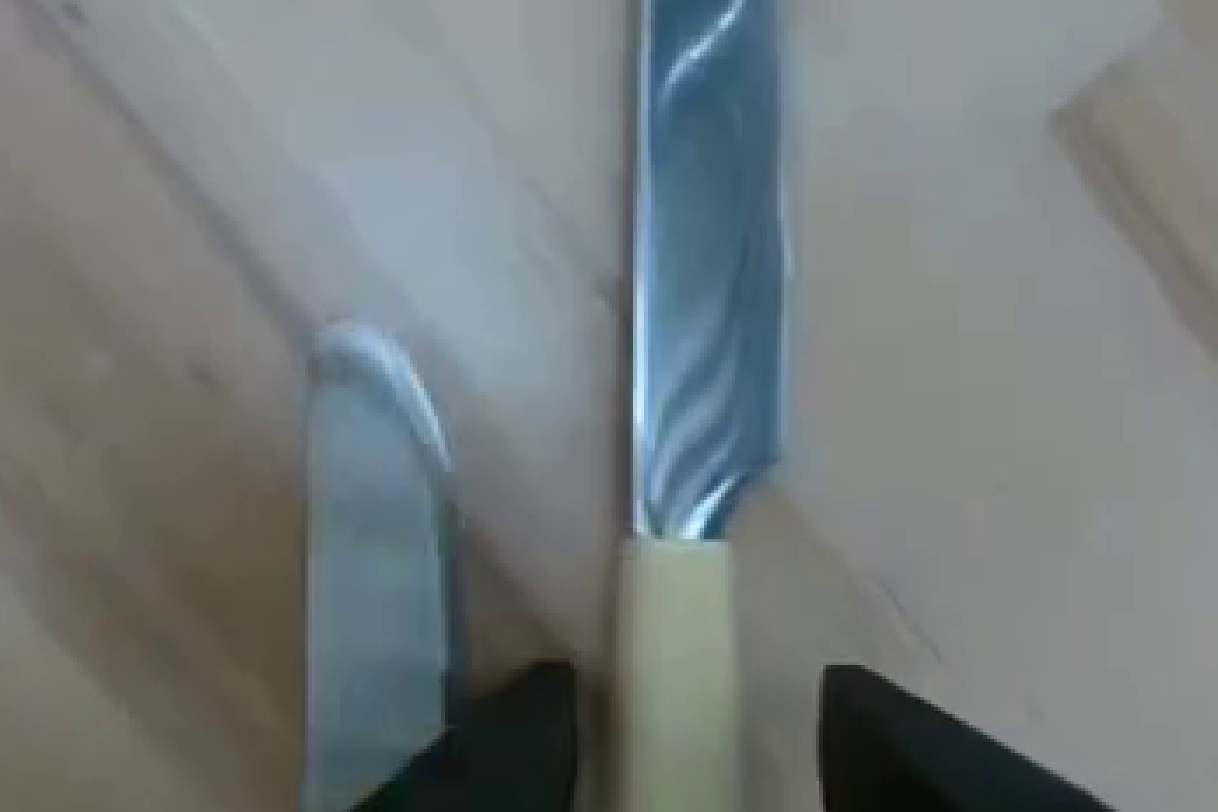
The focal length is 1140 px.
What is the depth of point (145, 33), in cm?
9.6
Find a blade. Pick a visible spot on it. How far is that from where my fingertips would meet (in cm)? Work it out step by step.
Where the fingertips would meet: pixel (711, 710), depth ≈ 10.9 cm
Blade: pixel (705, 215), depth ≈ 10.7 cm
Ahead = object depth - fingertip depth = 10.7 - 10.9 = -0.2 cm
Right of the fingertips ≈ -0.1 cm
Down from the fingertips ≈ -4.7 cm
Total distance = sqrt(ahead^2 + right^2 + down^2) = sqrt((-0.2)^2 + (-0.1)^2 + (-4.7)^2) = 4.7 cm
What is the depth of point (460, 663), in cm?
10.4
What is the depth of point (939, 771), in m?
0.080
